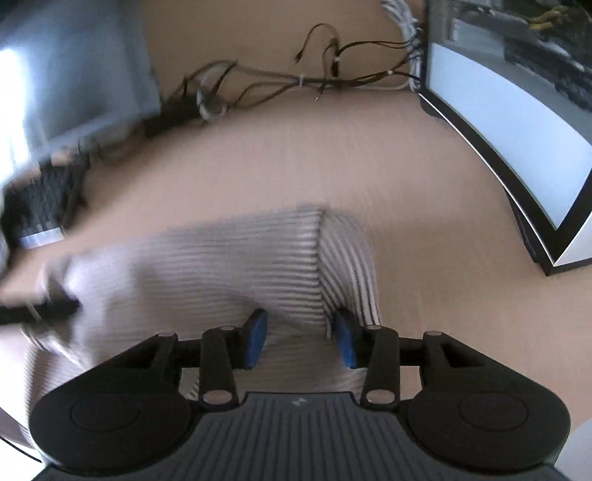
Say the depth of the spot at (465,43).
27.3 centimetres

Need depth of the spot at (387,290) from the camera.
18.1 centimetres

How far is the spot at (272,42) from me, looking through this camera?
35.7 centimetres

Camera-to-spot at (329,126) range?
33.7 centimetres

